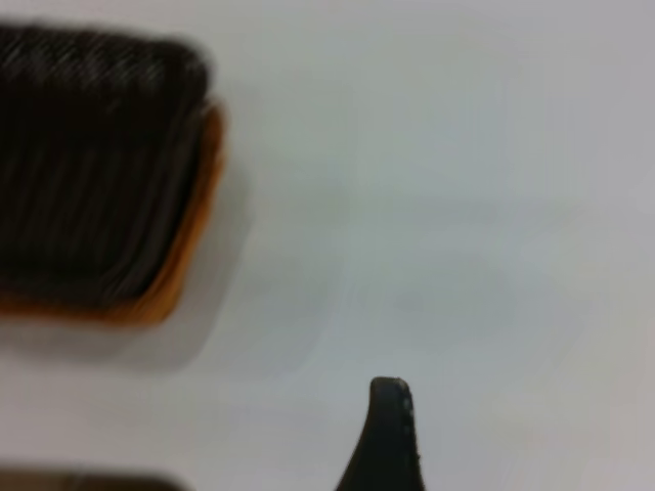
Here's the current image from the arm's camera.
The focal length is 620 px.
Judging by depth only, is pixel <347, 345> nearer to the viewer than pixel <485, 57>? Answer in JSON.
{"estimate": true}
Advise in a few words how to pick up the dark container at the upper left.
Grip its rim gently.
Range to pixel <250, 251>? Give it in inches. No need to be exact. Answer in JSON.
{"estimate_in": 21}
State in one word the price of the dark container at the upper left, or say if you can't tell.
Unknown
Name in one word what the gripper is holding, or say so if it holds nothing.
Nothing
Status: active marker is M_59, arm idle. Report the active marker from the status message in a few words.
M_59
What's the distance from my viewpoint to the spot at <92, 164>? Give it in inches. No need to be exact. Answer in JSON.
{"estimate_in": 21}
